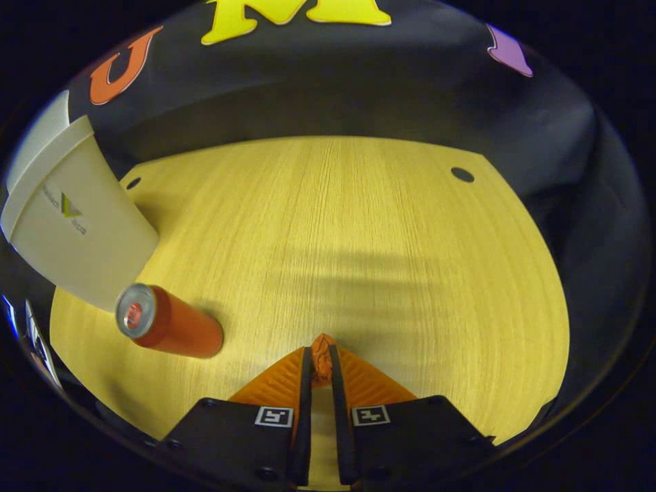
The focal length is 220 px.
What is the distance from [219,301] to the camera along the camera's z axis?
23.2cm

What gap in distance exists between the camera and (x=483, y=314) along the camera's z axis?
20.9 cm

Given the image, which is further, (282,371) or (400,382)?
(400,382)

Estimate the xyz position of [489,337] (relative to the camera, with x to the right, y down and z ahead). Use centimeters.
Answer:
(19.9, 12.4, 19.0)

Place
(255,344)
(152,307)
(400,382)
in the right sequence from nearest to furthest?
(152,307) → (400,382) → (255,344)

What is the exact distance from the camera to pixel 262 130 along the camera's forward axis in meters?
0.43

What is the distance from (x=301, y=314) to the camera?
8.81 inches

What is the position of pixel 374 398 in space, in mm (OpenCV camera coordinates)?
(21, 75, 72)

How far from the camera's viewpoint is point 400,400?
0.07 meters

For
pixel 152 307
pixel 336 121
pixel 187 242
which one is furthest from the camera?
pixel 336 121

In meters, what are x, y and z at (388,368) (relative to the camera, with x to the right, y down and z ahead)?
(0.063, 0.140, 0.184)

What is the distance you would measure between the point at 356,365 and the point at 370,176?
1.118ft

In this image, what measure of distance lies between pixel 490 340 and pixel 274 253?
11.97 inches

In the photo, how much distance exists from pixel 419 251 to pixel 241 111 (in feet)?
1.56

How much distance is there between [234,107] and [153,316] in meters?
0.48

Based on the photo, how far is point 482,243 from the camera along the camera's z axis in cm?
27.3

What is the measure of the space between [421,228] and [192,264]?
0.33 m

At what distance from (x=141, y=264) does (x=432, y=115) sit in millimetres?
650

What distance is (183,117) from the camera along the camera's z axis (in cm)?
34.6

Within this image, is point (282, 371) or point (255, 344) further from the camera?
point (255, 344)

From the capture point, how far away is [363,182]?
0.35m

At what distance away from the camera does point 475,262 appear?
0.25 meters

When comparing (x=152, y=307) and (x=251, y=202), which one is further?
(x=251, y=202)
